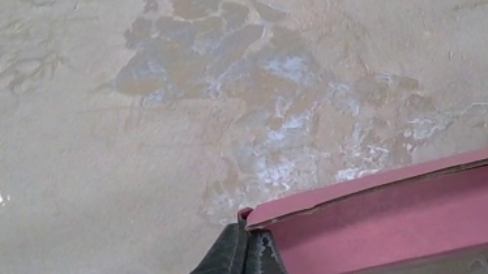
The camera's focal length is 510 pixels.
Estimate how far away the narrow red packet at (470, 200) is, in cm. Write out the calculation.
Actual span ≈ 2.7 cm
Opposite edges: (460, 154), (481, 246)
Apparent span = √((481 - 460)² + (246 - 154)²) = 94 px
Distance from the camera = focal length × actual span / apparent span = 510 × 2.7 / 94 = 14.6 cm
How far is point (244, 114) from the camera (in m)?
0.26
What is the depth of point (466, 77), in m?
0.26
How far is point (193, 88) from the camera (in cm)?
26.1
